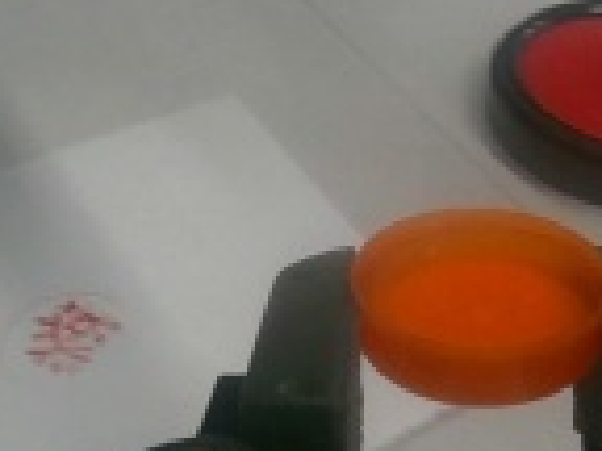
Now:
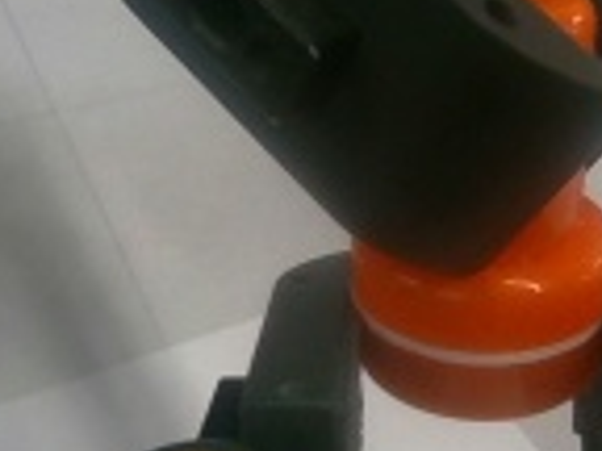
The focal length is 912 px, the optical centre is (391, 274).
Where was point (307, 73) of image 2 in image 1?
moved
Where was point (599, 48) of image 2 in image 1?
out of view
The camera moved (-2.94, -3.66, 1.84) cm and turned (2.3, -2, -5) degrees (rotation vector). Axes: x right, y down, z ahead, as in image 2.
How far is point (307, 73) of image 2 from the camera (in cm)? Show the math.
In image 1: it moved, so can't triangulate
Depth ≈ 7.0 cm
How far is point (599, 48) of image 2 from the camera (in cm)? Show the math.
In image 1: out of view, so can't triangulate
Depth ≈ 8.7 cm
